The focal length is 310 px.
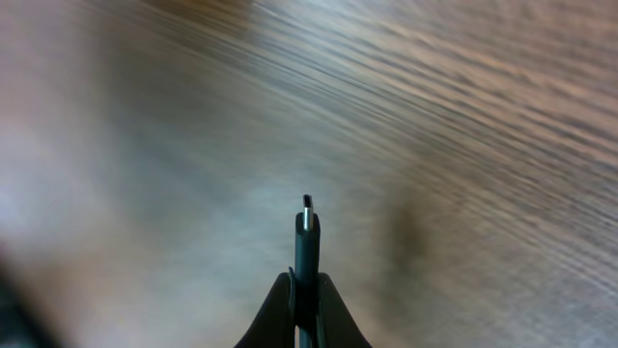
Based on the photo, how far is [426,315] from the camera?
110 mm

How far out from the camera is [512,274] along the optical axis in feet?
0.30

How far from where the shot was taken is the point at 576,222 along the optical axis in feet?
0.27

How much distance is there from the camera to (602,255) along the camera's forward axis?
81mm

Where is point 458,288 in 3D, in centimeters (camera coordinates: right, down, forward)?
(5.0, 3.8, 10.2)

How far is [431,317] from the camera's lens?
109mm

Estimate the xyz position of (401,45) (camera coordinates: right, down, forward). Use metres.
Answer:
(0.029, -0.039, 0.095)

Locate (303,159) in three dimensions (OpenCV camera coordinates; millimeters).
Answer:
(-1, -6, 123)

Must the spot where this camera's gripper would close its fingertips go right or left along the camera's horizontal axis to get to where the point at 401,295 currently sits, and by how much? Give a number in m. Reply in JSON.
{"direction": "right", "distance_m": 0.035}

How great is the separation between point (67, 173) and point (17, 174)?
0.11 metres

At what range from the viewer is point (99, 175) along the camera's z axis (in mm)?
216

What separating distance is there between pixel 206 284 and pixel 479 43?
6.68 inches

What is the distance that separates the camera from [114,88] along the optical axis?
0.600 ft

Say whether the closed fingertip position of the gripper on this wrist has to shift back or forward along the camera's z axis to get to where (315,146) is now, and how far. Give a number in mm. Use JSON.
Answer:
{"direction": "forward", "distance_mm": 24}

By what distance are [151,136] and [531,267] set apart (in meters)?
0.18

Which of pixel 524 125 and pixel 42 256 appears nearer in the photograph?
pixel 524 125

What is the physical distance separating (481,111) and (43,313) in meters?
0.48

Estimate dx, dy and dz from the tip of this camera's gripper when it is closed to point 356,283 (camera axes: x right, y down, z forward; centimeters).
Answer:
(2.0, 0.8, 2.8)

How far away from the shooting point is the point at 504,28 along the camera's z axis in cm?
8.1

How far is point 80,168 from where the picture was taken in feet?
0.75

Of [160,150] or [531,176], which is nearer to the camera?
[531,176]

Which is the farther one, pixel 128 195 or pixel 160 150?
pixel 128 195

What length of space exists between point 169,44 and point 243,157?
0.07m

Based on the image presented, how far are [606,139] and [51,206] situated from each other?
36.3 cm

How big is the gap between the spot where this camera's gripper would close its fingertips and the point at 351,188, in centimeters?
3.9

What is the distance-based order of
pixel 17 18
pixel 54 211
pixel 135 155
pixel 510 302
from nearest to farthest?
pixel 510 302
pixel 135 155
pixel 17 18
pixel 54 211

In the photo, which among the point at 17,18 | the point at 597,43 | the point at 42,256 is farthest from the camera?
the point at 42,256
